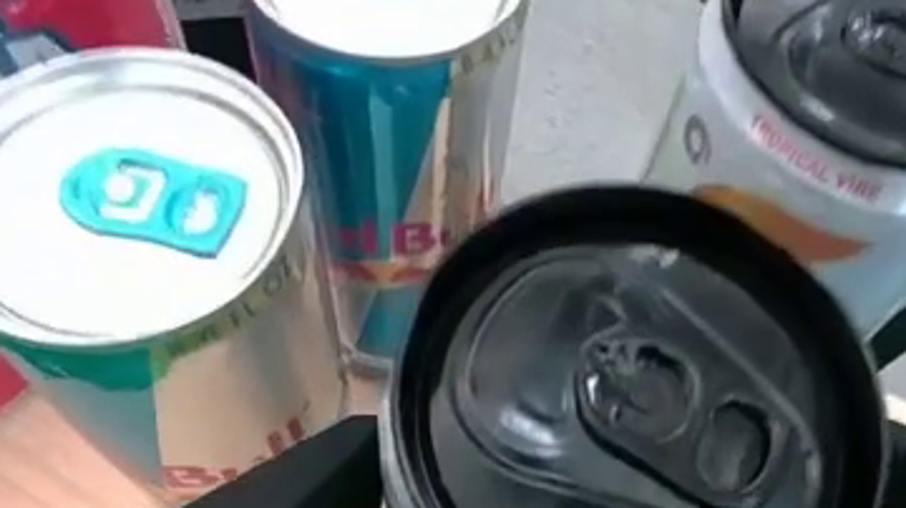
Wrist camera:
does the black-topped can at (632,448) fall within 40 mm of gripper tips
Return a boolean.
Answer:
true
